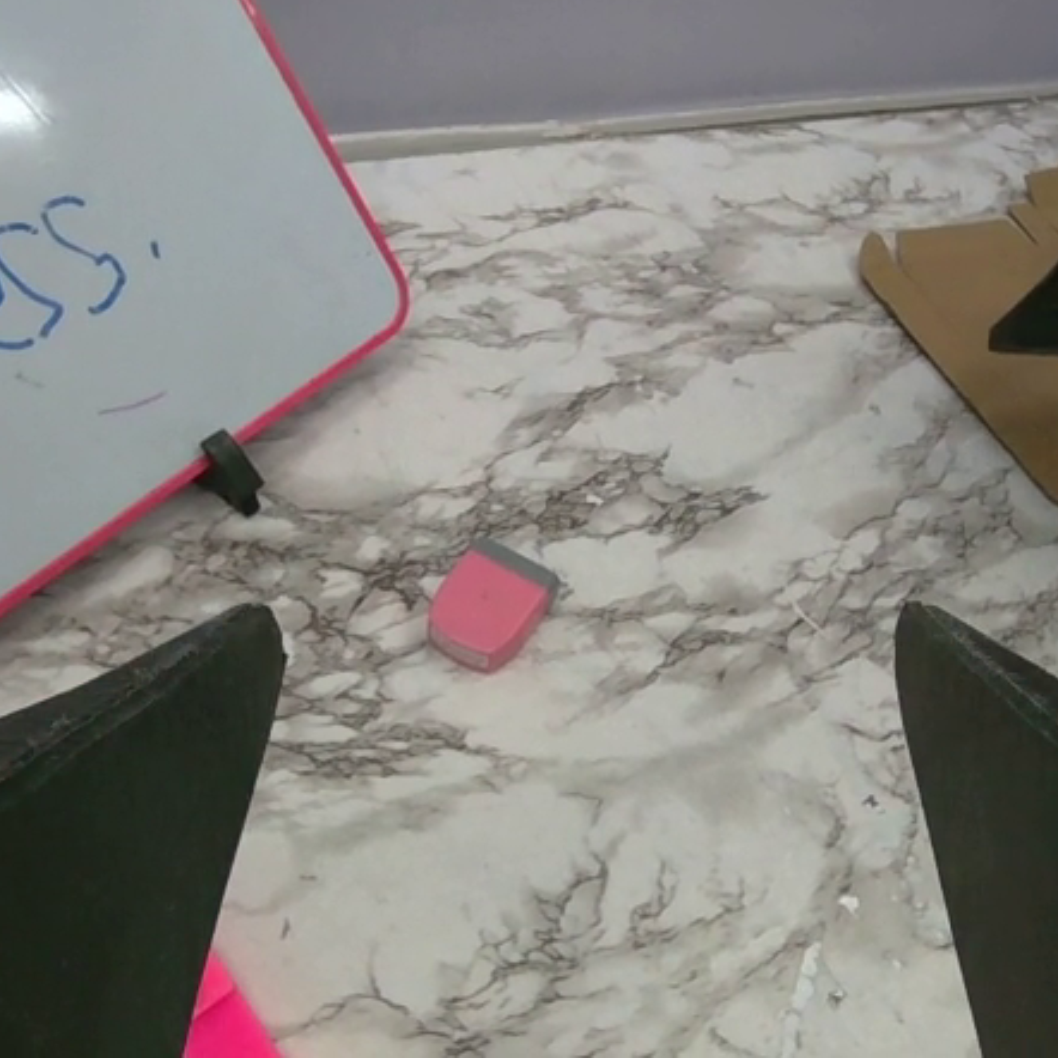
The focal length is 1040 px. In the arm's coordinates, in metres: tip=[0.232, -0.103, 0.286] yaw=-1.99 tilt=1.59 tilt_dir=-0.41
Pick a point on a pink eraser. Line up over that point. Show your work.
Pink eraser: at (494, 597)
Spot straight below the gripper: below the image
Offset right in the image ≈ -0.012 m
Offset up in the image ≈ 0.181 m
Image right, in the arm's axes = (cos(yaw), sin(yaw)) = (cos(-1.99), sin(-1.99)) = (-0.407, -0.913)
Image up, in the arm's axes = (-sin(yaw), cos(yaw)) = (0.913, -0.407)
Move = offset right * image right + offset up * image up = -0.012 * (-0.407, -0.913) + 0.181 * (0.913, -0.407) = (0.170, -0.063) m
Goal = tip + move = (0.232, -0.103) + (0.170, -0.063) = (0.402, -0.166) m
Distance to move = sqrt(0.170^2 + (-0.063)^2) = 0.181 m
Lined up to begin with (within 0.02 m)? 0.181 >= 0.02, so no
